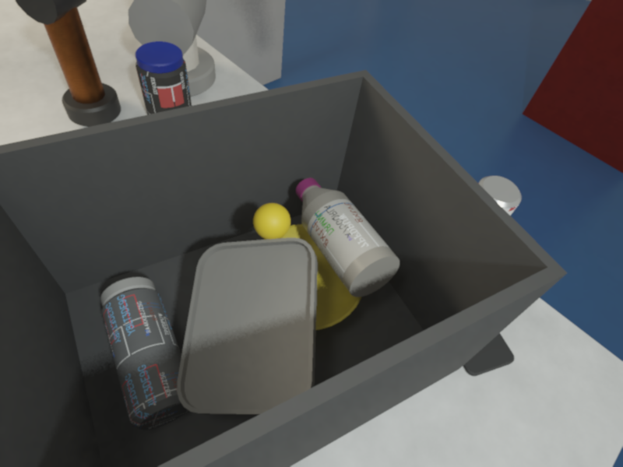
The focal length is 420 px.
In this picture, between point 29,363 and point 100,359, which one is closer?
point 29,363

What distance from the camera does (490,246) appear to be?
379 mm

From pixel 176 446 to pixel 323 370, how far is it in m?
0.17

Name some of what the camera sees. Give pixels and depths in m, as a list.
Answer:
- bottle (346, 239): 0.440 m
- ball (272, 221): 0.429 m
- jar (143, 352): 0.408 m

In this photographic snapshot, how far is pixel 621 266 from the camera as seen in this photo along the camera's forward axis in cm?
177.1

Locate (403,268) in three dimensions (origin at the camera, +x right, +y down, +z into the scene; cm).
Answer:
(11.5, 4.4, 52.2)

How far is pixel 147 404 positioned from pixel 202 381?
0.167ft

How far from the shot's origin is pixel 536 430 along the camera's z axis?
0.47 metres

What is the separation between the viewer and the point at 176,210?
48.7cm

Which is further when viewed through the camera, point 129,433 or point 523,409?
point 523,409

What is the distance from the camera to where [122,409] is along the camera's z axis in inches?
17.02

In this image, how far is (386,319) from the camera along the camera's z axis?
53.0 centimetres

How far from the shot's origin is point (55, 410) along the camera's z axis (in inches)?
12.88

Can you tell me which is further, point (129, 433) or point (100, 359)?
point (100, 359)

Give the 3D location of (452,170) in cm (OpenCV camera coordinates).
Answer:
(13.2, -5.9, 39.1)

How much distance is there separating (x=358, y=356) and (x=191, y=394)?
19.8 cm

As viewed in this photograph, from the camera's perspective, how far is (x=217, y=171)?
0.47 meters

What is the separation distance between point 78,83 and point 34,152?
0.35 m
